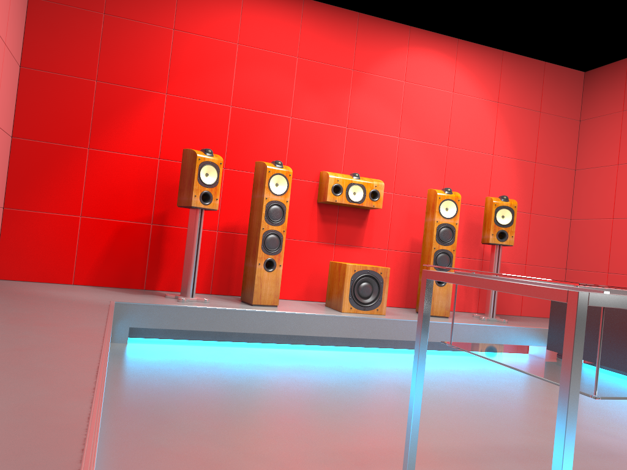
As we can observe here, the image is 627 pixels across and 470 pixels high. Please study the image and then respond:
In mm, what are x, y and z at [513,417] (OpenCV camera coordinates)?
(948, 867, 2574)

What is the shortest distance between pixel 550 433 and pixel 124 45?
3727 millimetres

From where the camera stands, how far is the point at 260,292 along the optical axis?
3828 millimetres

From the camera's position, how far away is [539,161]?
17.4ft

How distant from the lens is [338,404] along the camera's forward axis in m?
2.49

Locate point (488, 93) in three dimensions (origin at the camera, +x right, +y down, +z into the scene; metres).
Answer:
(1.65, -1.33, 5.10)

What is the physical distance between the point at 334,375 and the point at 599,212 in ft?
11.3

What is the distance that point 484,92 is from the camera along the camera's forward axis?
5084 millimetres

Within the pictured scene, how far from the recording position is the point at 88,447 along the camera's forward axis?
110 cm

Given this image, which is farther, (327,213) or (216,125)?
(327,213)

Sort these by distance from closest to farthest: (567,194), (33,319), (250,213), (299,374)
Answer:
(33,319) → (299,374) → (250,213) → (567,194)

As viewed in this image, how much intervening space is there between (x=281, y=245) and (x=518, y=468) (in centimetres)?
232

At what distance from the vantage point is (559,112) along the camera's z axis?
5.38 metres

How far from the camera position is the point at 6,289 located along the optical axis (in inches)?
131

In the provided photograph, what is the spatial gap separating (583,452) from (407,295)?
2.70 meters

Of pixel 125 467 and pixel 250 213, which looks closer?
pixel 125 467

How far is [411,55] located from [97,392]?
4186 mm

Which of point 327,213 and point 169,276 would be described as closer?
point 169,276

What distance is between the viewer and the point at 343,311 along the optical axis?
3.98 meters

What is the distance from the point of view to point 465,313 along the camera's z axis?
4926 mm

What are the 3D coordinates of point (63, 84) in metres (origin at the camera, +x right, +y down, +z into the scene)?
(-1.79, -1.08, 3.90)

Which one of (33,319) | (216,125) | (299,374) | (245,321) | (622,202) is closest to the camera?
(33,319)

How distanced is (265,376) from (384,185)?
2.39 m
